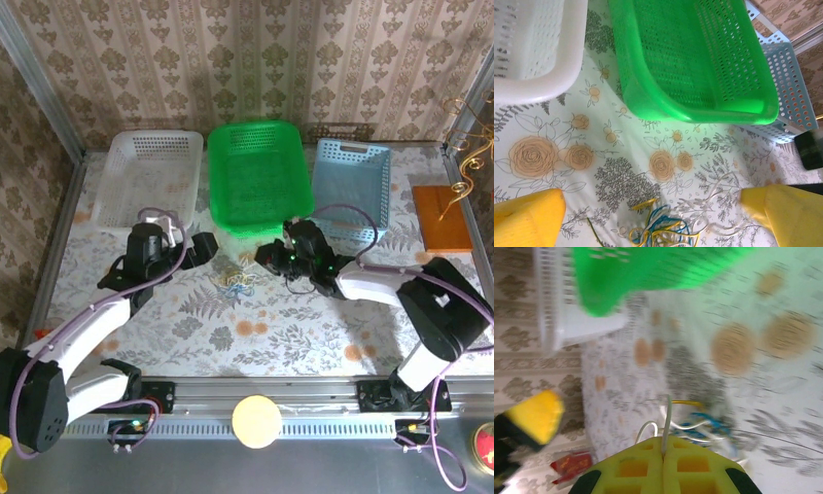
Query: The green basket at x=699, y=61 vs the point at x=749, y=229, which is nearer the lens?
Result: The point at x=749, y=229 is closer to the camera.
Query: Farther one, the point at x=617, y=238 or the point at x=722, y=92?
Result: the point at x=722, y=92
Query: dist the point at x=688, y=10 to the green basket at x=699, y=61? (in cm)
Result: Best guess: 13.0 cm.
